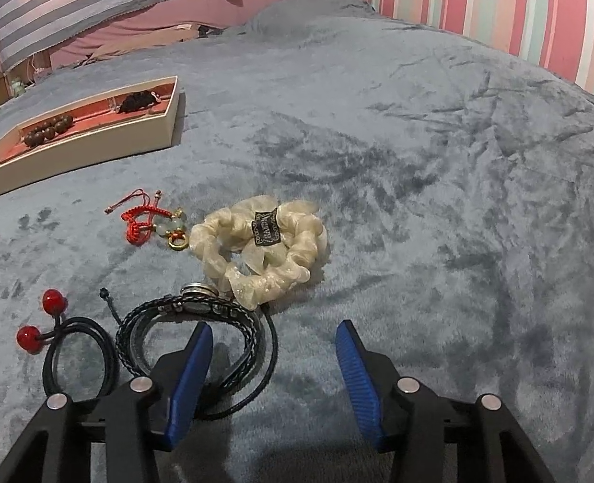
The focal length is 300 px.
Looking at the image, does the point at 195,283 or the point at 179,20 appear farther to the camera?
the point at 179,20

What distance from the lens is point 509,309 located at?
14.2 centimetres

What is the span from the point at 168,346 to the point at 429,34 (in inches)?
24.15

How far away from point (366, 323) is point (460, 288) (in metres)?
0.065

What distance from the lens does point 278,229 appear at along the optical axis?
6.73 inches

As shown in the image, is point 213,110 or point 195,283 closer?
point 195,283

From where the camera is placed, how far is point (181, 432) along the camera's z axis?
6.2 centimetres

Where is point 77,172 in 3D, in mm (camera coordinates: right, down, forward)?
(-221, -74, 236)

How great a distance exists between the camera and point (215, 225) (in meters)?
0.160

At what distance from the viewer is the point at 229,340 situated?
0.133 m

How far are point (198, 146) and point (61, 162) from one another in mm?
153

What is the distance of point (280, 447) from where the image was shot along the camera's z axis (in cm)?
9.2

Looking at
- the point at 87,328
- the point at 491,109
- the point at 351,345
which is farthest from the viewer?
the point at 491,109

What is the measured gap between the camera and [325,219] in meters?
0.200

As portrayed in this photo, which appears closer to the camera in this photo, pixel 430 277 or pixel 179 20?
pixel 430 277

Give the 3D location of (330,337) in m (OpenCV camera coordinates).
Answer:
(0.016, 0.043, 0.130)

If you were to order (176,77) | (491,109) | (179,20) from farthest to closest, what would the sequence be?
(179,20) → (176,77) → (491,109)

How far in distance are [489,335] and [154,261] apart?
0.199m

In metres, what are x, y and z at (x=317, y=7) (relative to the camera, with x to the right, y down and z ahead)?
(0.142, -1.252, 1.220)

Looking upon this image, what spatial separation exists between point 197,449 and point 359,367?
72mm

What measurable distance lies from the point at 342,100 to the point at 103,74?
2.898 feet

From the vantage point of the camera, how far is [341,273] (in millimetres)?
161

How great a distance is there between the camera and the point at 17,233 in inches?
6.58
